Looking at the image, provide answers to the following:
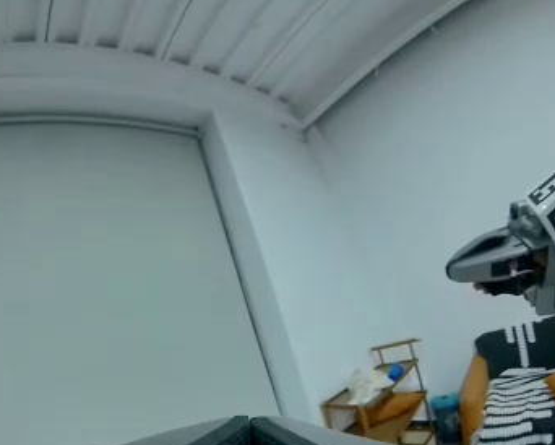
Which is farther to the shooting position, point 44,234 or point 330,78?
point 330,78

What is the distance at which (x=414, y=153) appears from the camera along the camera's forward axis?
5.808 feet

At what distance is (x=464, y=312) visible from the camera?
140.8 centimetres

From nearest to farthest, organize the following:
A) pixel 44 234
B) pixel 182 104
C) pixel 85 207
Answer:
pixel 44 234 < pixel 85 207 < pixel 182 104

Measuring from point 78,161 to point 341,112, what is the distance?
2007 mm

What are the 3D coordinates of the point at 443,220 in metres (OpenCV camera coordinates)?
(1.134, -0.071, 1.596)

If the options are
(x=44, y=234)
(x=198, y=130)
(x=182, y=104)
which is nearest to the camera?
(x=44, y=234)

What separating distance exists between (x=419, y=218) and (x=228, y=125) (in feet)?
4.75

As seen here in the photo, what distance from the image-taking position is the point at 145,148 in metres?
1.40

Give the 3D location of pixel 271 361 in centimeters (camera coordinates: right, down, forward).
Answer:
(-1.7, 73.6, 117.4)

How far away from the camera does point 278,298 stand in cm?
119.5

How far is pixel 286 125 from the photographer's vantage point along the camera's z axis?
2.19 meters

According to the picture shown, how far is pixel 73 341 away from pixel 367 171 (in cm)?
217.3

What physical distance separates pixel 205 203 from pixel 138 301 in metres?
0.72

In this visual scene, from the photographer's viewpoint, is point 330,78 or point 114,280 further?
point 330,78

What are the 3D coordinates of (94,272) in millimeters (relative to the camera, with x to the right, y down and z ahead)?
(-784, 171, 882)

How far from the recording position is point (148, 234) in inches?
44.95

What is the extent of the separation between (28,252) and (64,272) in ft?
0.60

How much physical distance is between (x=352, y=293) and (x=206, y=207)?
1.12 metres

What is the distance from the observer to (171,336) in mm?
947

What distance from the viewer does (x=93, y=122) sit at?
1.25 meters

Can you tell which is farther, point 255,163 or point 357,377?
point 255,163

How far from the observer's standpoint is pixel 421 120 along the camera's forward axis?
5.722ft
